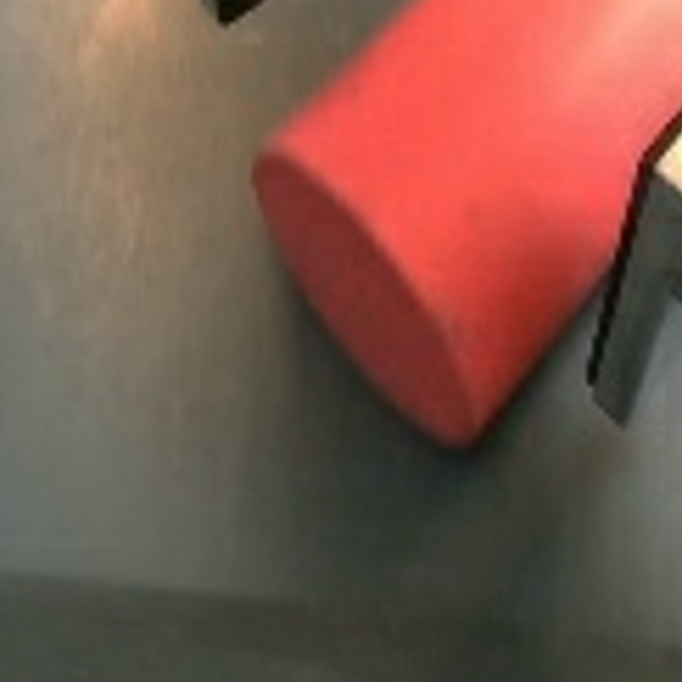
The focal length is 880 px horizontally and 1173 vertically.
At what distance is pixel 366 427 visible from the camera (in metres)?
0.156

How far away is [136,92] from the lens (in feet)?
0.632

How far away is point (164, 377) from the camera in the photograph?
0.163m

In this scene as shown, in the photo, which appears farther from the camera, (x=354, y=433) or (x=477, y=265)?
(x=354, y=433)

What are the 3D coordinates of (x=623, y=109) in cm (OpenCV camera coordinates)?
(4.6, -2.9, 14.0)

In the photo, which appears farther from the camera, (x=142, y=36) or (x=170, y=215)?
(x=142, y=36)

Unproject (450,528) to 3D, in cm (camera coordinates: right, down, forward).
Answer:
(1.9, 2.4, 14.7)

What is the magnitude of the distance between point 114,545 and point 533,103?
0.089m

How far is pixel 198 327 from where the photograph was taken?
0.167 m

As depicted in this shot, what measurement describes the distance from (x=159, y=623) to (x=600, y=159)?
8.9cm

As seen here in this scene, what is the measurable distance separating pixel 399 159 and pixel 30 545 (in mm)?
80

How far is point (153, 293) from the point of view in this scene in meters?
0.171

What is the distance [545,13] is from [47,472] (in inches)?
4.13

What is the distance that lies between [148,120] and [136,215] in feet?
0.063

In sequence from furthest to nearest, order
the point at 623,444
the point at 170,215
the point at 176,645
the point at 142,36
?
the point at 142,36
the point at 170,215
the point at 623,444
the point at 176,645

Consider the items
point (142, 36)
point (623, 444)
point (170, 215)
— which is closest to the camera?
point (623, 444)

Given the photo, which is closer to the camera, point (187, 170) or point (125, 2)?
point (187, 170)

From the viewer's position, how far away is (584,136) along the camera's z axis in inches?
5.41

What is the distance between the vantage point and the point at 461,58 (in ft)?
0.464

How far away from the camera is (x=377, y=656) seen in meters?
0.125

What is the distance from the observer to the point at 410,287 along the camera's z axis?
127 millimetres

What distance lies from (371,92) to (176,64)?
70 mm

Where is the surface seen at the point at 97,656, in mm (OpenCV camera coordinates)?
(-34, 33, 124)
